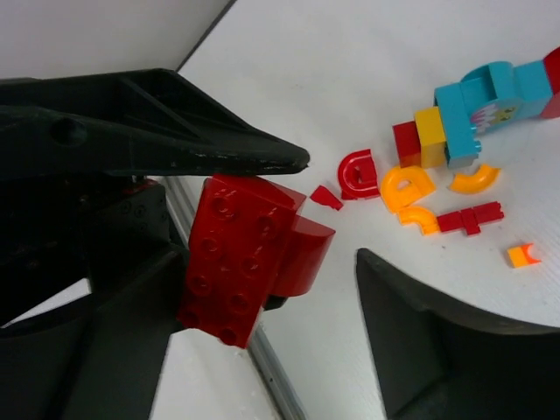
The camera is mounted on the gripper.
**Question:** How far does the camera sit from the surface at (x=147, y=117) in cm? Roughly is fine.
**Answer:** 13 cm

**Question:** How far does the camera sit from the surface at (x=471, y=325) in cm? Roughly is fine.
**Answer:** 7 cm

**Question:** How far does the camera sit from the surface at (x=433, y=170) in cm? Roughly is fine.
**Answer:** 33 cm

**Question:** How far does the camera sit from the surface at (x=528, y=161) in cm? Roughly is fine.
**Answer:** 29 cm

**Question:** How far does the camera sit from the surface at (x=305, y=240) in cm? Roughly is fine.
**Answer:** 13 cm

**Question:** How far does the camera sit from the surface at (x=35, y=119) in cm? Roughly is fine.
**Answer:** 10 cm

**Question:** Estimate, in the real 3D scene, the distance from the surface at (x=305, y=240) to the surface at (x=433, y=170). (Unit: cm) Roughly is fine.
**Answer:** 25 cm

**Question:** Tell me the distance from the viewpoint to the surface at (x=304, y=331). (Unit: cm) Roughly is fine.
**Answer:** 38 cm

